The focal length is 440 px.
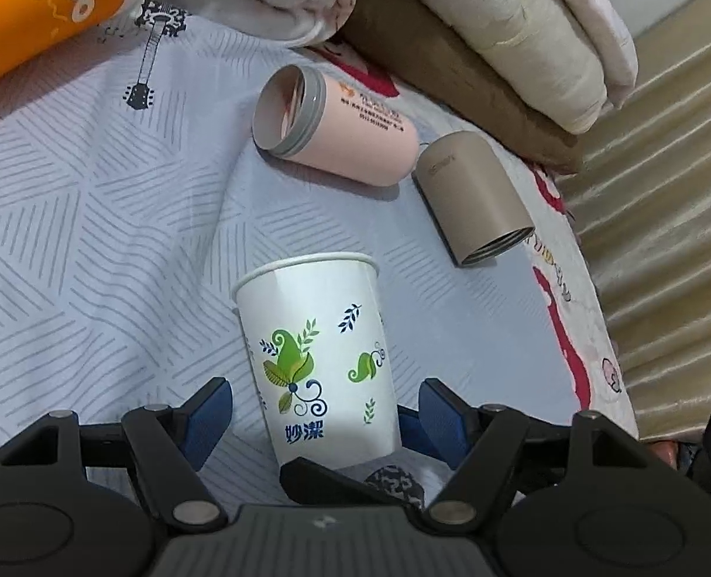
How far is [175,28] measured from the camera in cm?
25.0

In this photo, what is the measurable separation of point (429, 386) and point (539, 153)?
29.25 inches

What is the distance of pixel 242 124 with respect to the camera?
0.26 metres

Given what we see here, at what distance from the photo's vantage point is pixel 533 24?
18.84 inches

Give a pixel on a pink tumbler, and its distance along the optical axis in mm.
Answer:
(339, 121), 249 mm

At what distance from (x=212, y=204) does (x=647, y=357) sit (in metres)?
1.04

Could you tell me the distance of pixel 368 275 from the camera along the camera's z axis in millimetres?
175

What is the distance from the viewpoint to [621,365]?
91.1cm

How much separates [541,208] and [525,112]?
0.585 ft

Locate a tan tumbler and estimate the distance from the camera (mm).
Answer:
[477,197], 342 mm

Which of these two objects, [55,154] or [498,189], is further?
[498,189]

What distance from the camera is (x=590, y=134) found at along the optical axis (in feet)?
3.80

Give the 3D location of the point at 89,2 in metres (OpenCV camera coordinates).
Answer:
(-0.136, -0.152, 0.160)

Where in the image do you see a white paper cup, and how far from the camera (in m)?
[319,356], 0.157 m

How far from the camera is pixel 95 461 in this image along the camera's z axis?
85 millimetres

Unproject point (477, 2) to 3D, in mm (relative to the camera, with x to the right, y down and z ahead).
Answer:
(156, -346, 433)

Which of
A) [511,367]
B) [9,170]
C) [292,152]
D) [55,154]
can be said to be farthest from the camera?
[511,367]

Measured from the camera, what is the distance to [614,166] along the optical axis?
1100 mm

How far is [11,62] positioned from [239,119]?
0.15 m

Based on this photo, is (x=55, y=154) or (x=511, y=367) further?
(x=511, y=367)
